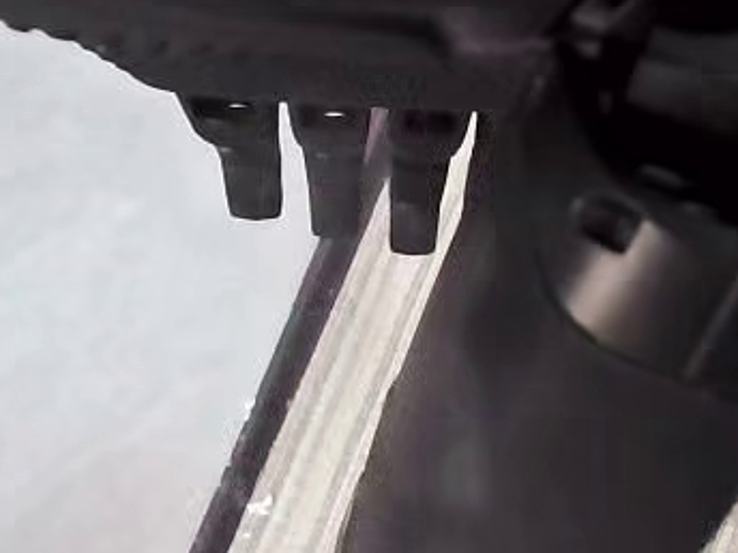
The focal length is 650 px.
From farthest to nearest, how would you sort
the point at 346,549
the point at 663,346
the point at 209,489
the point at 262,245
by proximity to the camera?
1. the point at 209,489
2. the point at 262,245
3. the point at 346,549
4. the point at 663,346

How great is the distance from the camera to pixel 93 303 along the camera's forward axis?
47.2 cm

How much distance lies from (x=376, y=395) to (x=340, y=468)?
0.086 m

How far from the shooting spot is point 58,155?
0.408 meters

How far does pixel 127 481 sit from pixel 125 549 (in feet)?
0.270

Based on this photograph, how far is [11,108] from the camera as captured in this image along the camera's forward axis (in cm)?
37.5

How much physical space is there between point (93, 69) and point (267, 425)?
0.426 meters

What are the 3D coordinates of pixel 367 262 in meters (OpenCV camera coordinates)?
(0.001, -0.016, 0.711)

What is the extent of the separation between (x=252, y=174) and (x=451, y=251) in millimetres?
79

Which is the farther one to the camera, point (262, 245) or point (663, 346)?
point (262, 245)

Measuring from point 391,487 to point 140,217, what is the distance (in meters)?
0.424

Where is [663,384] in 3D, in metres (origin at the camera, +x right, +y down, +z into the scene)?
(0.028, 0.010, 0.059)

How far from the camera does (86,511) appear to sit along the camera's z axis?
549 mm

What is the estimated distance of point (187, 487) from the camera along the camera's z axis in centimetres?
66.0

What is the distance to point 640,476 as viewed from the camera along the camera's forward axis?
0.067 m

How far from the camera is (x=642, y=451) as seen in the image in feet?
0.214

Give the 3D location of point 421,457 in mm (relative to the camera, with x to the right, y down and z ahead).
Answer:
(7, 24, 84)

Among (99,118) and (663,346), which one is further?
(99,118)

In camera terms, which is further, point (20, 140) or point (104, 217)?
point (104, 217)

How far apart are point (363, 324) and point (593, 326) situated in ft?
2.116

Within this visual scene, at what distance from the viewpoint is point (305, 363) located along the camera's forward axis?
0.718 metres

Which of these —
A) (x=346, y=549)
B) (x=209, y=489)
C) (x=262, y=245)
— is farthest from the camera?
(x=209, y=489)

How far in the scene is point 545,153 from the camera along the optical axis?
0.194ft
